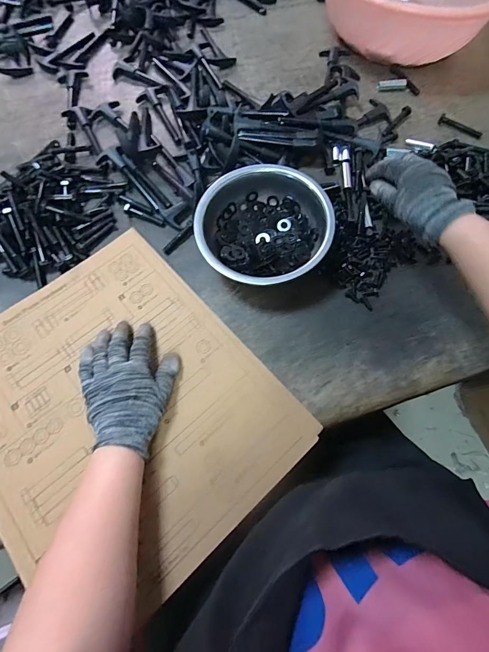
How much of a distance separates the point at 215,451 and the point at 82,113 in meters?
0.585

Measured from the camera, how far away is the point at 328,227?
1.412 feet

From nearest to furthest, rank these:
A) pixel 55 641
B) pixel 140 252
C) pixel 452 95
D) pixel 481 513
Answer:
pixel 481 513, pixel 55 641, pixel 140 252, pixel 452 95

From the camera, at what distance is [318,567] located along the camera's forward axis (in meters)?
0.240

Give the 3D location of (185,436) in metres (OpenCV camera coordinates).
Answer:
(-0.064, 0.122, 0.415)

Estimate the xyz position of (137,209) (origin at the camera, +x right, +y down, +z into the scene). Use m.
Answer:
(-0.159, -0.177, 0.527)

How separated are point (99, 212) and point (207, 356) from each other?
0.905 feet

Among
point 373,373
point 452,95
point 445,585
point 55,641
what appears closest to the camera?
point 445,585

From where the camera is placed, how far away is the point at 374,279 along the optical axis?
1.533 ft

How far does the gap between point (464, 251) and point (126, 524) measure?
0.413 meters

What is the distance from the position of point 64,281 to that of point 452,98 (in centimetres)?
72.3

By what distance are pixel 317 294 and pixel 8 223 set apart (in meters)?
0.427

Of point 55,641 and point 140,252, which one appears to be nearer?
point 55,641

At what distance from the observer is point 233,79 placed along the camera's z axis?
2.073 feet

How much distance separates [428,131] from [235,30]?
17.77 inches

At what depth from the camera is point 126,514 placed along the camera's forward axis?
1.123 feet

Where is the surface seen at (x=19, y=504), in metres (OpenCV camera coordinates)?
(-0.230, 0.181, 0.401)

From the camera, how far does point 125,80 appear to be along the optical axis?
64.4 centimetres

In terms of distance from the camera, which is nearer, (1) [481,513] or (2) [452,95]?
(1) [481,513]

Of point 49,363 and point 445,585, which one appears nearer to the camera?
point 445,585

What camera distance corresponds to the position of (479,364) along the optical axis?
16.72 inches

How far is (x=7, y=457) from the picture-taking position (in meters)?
0.417

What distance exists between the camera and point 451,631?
0.580 ft
